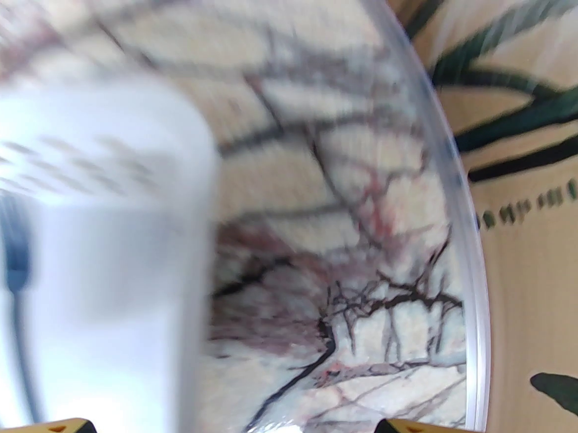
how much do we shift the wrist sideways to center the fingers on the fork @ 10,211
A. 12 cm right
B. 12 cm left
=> B.
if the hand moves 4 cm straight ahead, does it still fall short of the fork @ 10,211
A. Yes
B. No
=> A.
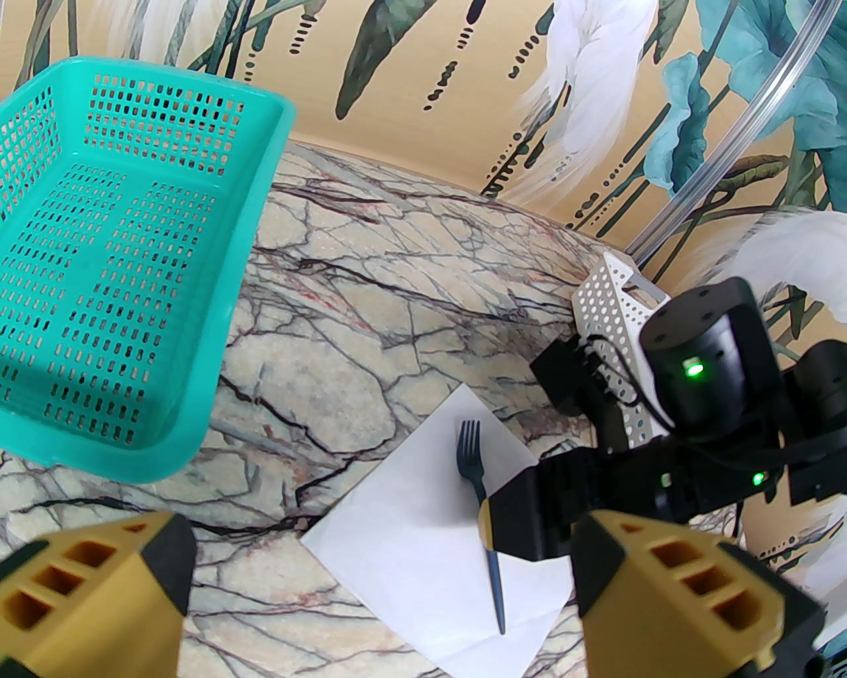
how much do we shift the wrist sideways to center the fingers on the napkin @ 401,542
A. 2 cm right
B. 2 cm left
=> A.
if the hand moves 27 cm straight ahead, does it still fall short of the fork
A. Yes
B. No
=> B.
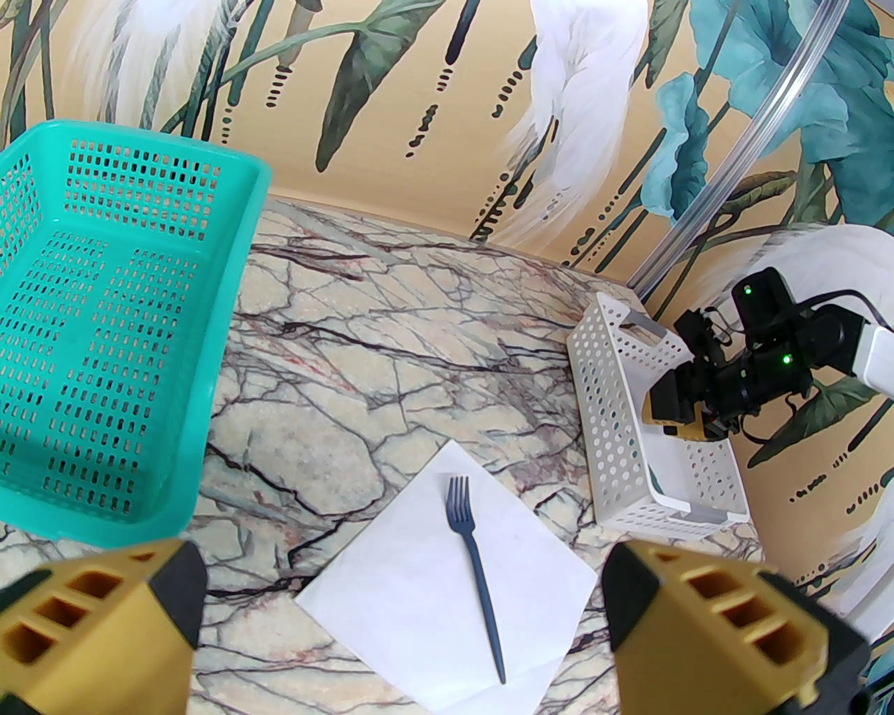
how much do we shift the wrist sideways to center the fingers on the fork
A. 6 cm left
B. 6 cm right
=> B.
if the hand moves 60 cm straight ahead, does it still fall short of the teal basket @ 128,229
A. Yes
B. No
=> B.
